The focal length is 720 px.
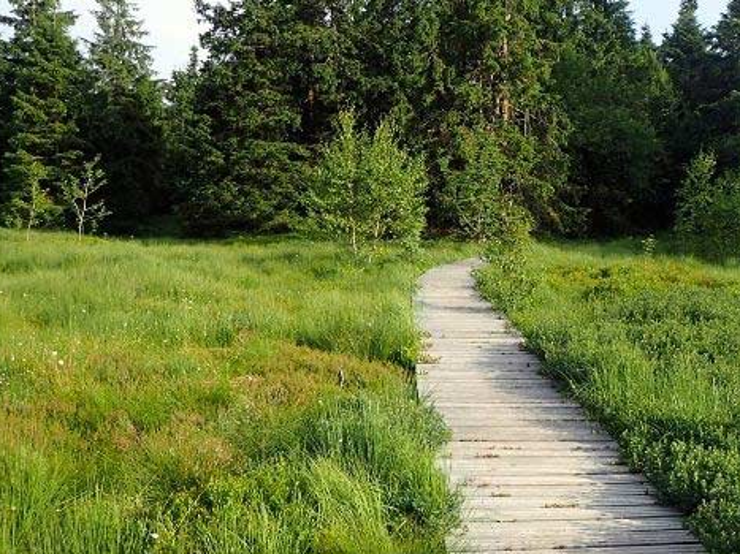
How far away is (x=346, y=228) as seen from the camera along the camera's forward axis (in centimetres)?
1861

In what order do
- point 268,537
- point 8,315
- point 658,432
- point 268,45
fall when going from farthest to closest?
point 268,45 → point 8,315 → point 658,432 → point 268,537

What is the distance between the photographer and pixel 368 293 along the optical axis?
43.2 feet

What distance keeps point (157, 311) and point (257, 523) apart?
7.83m

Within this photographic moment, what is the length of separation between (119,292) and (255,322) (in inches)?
147

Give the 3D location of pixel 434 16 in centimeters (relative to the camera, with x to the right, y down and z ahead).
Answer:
(306, -1215, 3334)

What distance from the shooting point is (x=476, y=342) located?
32.0 ft

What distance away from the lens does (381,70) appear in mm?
37707

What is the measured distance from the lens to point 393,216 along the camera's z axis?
64.8 ft

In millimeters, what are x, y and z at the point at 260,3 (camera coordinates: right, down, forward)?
(-5714, -14524, 39067)

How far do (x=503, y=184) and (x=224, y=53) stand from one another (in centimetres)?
1627

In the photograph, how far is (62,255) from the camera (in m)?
20.2

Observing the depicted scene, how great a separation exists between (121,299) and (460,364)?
6.68 meters

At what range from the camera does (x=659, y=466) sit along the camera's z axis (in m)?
5.30

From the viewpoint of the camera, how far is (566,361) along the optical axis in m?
8.02

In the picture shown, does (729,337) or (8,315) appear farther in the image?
(8,315)

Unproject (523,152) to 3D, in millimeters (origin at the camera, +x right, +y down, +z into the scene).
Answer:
(7201, -5824, 33018)

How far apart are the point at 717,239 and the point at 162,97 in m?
45.7

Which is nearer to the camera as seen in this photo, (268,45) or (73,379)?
(73,379)

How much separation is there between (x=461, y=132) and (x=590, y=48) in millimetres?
19685

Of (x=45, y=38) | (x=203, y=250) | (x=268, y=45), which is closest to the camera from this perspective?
(x=203, y=250)

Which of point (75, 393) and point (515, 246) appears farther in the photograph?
point (515, 246)

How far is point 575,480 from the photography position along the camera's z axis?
5.41 m
